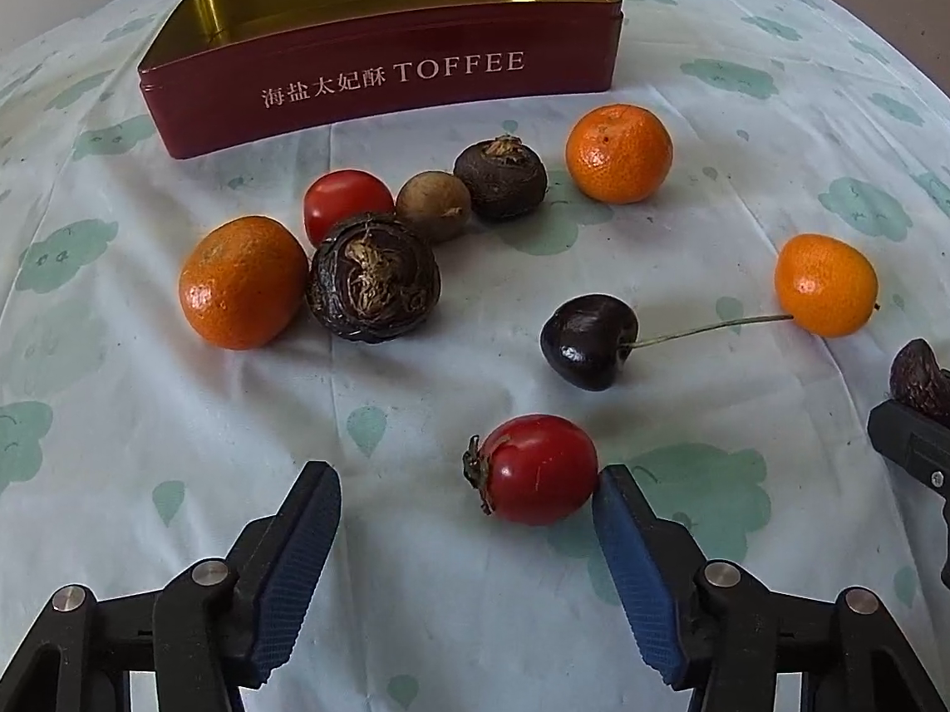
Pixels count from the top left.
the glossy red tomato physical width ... 29 mm.
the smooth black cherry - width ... 24 mm.
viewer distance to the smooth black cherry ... 134 mm.
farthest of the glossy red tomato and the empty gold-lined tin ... The empty gold-lined tin.
